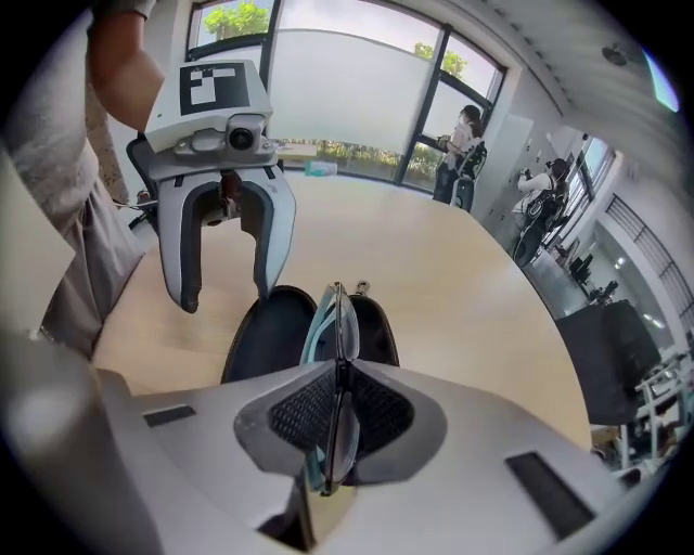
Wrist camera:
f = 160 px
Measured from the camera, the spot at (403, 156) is 171.5 centimeters away.
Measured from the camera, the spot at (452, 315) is 24.0 centimeters away.
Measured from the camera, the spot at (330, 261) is 27.1 centimeters away.
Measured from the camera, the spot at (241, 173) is 10.9 centimeters away.
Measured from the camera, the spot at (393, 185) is 199.6 centimeters away.
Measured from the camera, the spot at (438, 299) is 25.7 centimeters away.
